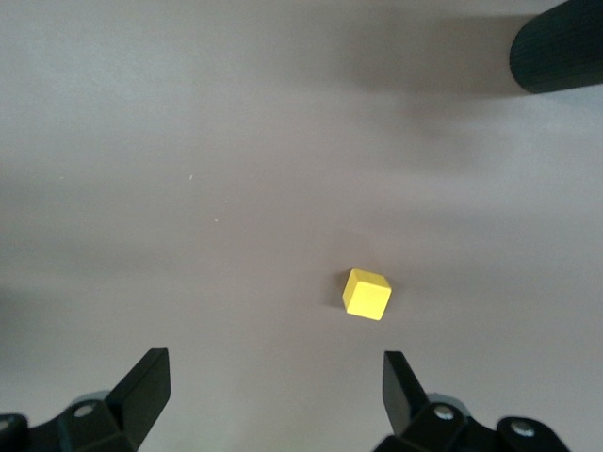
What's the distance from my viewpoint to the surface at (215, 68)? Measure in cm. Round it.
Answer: Roughly 45cm
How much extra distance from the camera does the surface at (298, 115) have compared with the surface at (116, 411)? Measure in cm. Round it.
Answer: Roughly 36cm
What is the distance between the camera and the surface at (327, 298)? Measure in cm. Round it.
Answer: Roughly 54cm
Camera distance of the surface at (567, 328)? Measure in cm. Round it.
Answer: Roughly 56cm
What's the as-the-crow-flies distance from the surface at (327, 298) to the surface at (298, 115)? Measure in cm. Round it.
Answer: Roughly 26cm
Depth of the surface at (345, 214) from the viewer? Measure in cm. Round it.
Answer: Roughly 51cm
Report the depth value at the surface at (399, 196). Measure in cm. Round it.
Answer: Roughly 50cm
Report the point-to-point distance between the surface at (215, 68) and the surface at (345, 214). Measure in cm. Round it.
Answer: Roughly 25cm
